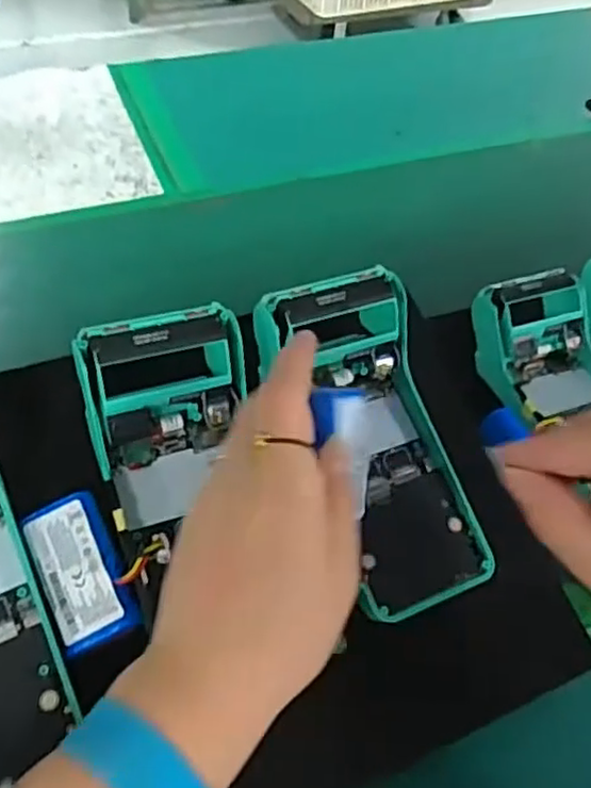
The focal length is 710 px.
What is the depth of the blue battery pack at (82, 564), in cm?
31.4
